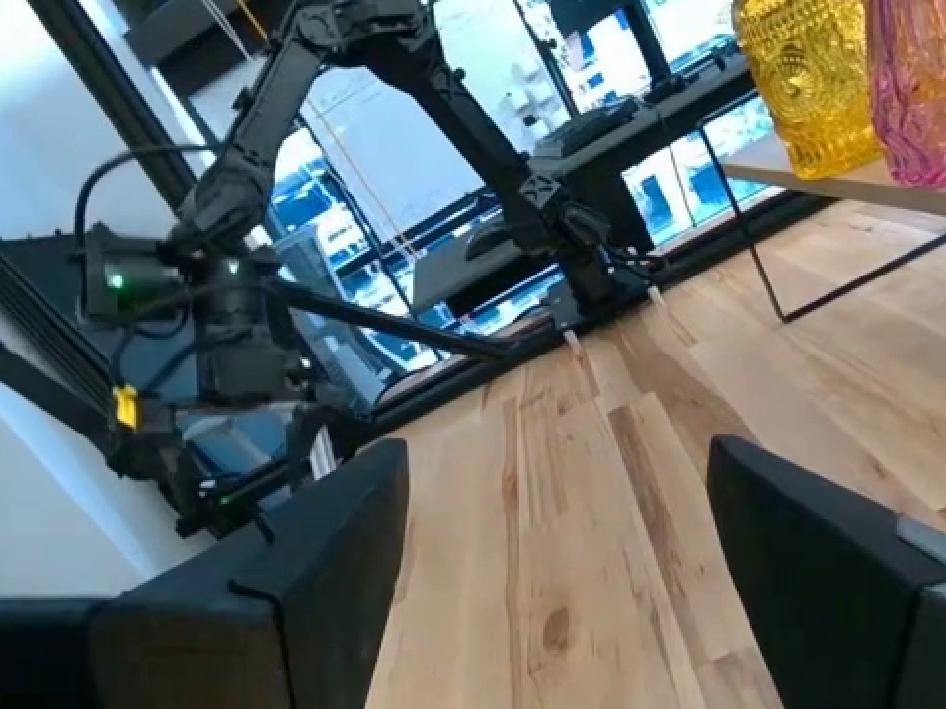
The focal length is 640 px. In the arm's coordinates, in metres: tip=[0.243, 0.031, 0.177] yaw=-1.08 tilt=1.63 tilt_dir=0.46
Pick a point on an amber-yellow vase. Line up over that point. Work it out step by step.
Amber-yellow vase: pixel (800, 34)
Where the gripper would land: below the picture
Offset right in the picture ≈ 0.173 m
Offset up in the picture ≈ 0.245 m
Picture right, in the arm's axes = (cos(yaw), sin(yaw)) = (cos(-1.08), sin(-1.08)) = (0.471, -0.882)
Picture up, in the arm's axes = (-sin(yaw), cos(yaw)) = (0.882, 0.471)
Move = offset right × picture right + offset up × picture up = 0.173 × (0.471, -0.882) + 0.245 × (0.882, 0.471) = (0.298, -0.037) m
New position = tip + move = (0.243, 0.031) + (0.298, -0.037) = (0.541, -0.006) m
Length of the move = √(0.298² + (-0.037)²) = 0.300 m
Lined up already (within 0.02 m)? 0.300 ≥ 0.02, so no
